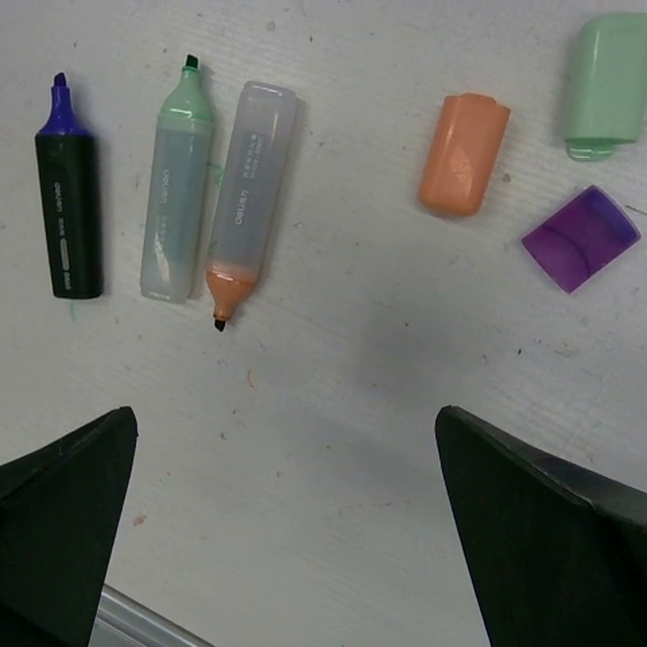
Judging by the image, how wide do you think the loose peach cap near (464, 154) is? Roughly is fine. 2cm
Report the depth value at the loose peach cap near (464, 154). Roughly is fine. 19cm
Please tell me how long the loose peach cap near (464, 154) is. Roughly is fine. 4cm
